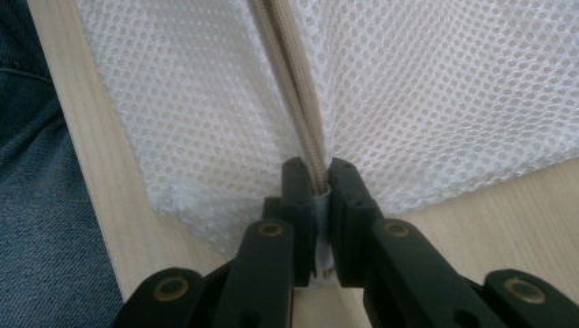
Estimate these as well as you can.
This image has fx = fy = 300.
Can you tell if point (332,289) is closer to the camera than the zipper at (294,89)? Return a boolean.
false
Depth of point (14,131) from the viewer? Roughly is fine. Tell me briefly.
16 centimetres or so.
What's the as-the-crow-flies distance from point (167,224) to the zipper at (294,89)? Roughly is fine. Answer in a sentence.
It's about 7 centimetres.
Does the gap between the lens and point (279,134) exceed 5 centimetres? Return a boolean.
true
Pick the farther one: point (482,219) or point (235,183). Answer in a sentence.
It would be point (482,219).
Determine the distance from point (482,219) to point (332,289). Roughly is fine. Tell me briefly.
Close to 6 centimetres.
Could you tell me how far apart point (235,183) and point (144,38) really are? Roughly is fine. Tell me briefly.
roughly 6 centimetres
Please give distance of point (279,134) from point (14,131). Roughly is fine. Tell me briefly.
Approximately 16 centimetres.
